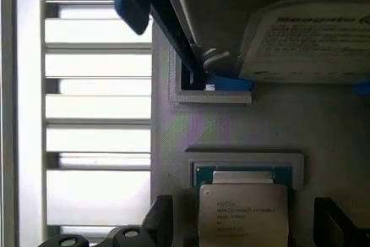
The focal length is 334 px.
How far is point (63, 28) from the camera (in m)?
0.178
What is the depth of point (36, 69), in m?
0.178
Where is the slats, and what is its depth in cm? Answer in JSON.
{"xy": [90, 72], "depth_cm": 17.8}
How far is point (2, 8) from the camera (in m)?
0.177
